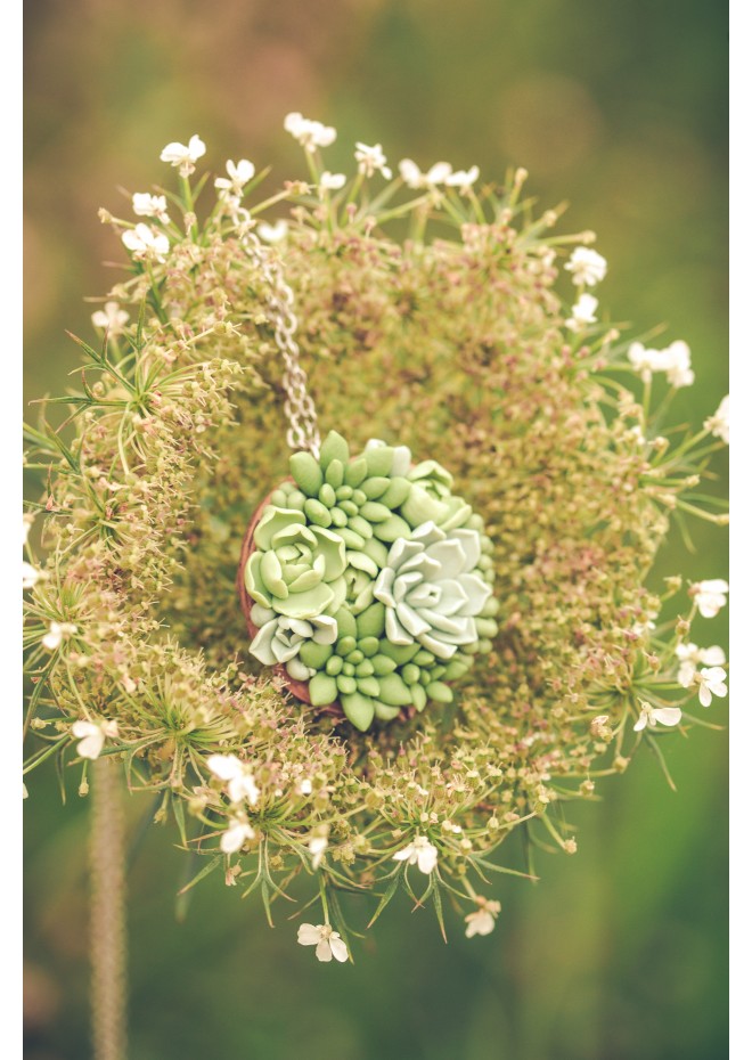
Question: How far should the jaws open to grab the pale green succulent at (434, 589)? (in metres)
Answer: 0.01

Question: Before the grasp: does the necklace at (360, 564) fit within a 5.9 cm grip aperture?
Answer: yes

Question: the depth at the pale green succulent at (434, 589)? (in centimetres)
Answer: 14

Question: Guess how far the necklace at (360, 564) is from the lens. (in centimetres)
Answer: 13

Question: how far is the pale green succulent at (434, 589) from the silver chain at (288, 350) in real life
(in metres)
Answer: 0.03

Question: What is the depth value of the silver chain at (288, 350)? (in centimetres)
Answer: 14

